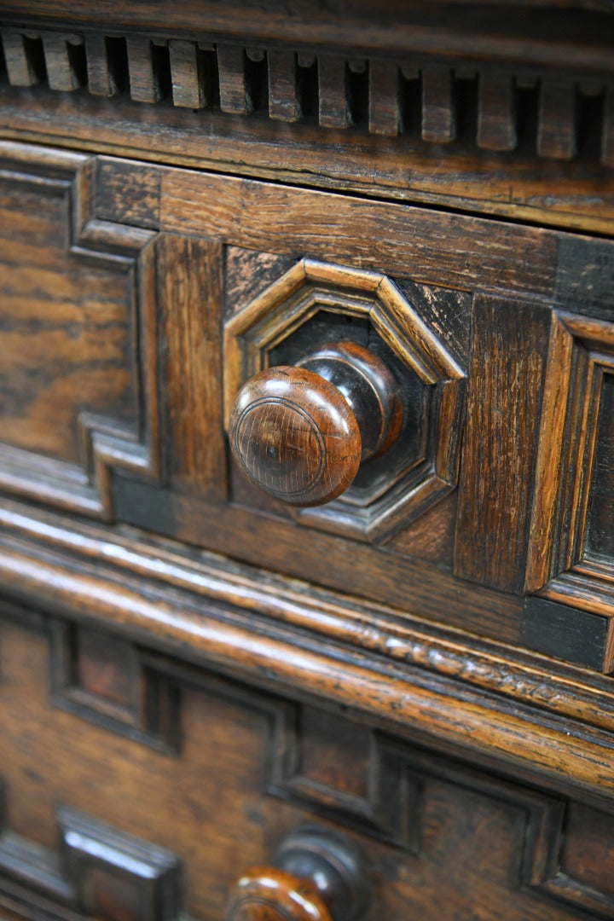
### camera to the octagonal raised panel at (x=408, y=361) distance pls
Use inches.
19.9 in

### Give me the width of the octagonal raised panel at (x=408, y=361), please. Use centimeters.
9.2 cm

